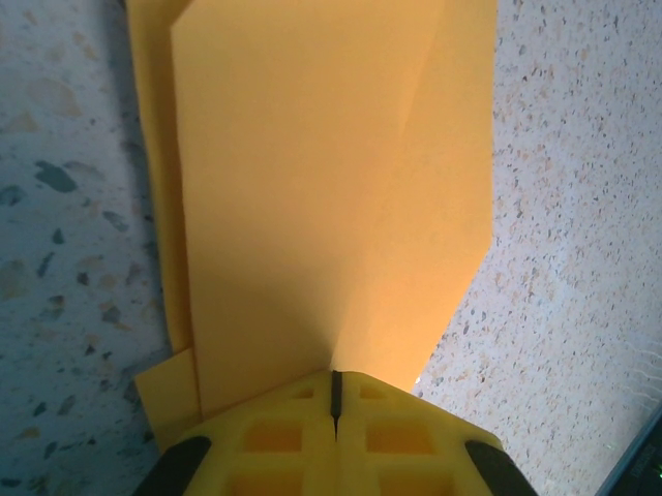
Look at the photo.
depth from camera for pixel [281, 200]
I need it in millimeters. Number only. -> 73
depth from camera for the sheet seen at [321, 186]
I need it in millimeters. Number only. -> 77
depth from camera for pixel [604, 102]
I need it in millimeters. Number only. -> 159
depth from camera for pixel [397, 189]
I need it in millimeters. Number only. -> 92
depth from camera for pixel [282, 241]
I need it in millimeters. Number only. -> 75
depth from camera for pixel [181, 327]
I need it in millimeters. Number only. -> 68
